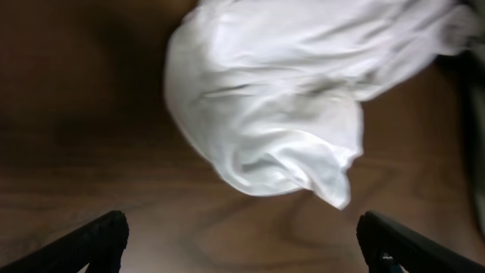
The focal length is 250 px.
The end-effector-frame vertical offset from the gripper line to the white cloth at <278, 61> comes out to 31 millimetres up.
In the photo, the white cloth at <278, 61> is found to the right of the gripper.
